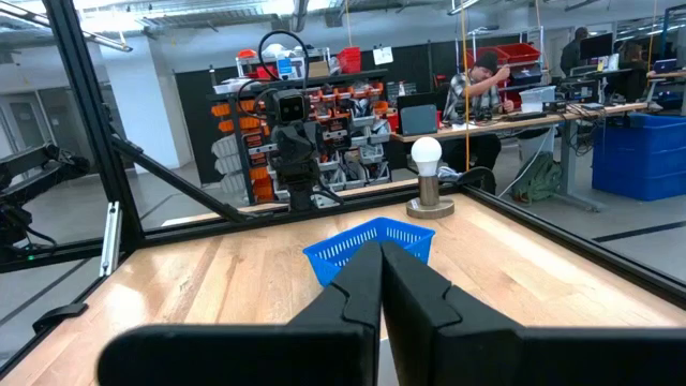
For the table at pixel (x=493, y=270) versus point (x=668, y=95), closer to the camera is the table at pixel (x=493, y=270).
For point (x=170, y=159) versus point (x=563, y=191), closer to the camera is point (x=563, y=191).
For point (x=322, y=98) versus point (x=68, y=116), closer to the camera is point (x=322, y=98).
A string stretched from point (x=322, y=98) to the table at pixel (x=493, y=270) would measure 187 centimetres.
